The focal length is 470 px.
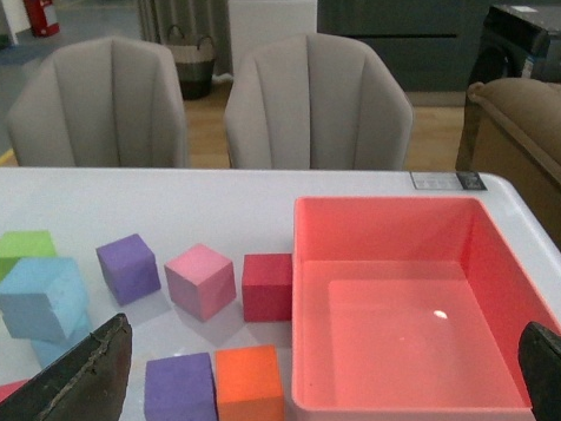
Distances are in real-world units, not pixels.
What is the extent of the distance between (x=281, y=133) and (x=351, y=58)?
0.250 m

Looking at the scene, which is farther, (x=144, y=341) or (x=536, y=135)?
(x=536, y=135)

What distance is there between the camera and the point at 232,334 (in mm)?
556

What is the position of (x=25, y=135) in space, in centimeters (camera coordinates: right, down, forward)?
(-64.3, -19.0, 119.2)

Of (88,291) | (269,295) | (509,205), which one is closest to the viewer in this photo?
(269,295)

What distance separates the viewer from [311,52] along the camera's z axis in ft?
3.798

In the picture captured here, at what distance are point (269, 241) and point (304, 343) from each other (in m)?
0.220

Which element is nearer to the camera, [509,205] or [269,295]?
[269,295]

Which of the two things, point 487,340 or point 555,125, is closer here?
point 487,340

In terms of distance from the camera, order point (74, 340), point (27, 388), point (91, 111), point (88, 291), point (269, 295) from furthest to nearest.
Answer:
point (91, 111) → point (88, 291) → point (269, 295) → point (74, 340) → point (27, 388)

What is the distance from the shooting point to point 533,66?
1729 mm

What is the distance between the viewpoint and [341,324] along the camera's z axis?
0.560m

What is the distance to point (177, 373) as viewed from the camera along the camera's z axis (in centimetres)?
43.0

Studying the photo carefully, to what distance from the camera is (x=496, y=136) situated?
1.595 metres

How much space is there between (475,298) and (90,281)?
514 millimetres

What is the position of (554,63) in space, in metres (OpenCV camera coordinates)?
(0.992, -0.533, 1.694)

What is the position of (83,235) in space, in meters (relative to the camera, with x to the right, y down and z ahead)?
(-0.311, 0.039, 0.741)

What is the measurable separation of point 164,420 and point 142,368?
119mm

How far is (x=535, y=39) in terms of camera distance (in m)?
1.719

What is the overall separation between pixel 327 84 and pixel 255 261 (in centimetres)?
71.3

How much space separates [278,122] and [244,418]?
0.870m

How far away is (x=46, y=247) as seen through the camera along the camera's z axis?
2.081 ft

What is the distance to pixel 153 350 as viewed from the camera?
535 mm
